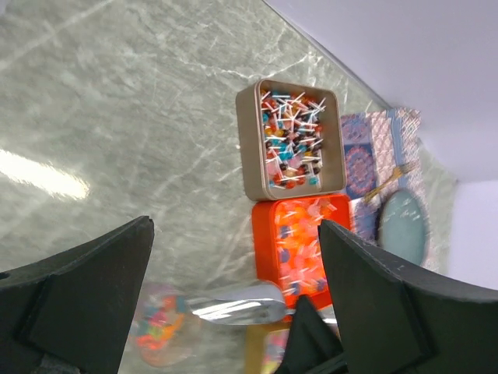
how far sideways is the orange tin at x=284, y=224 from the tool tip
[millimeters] It's 65 millimeters to the right.
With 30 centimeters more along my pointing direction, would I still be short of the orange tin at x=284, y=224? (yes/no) no
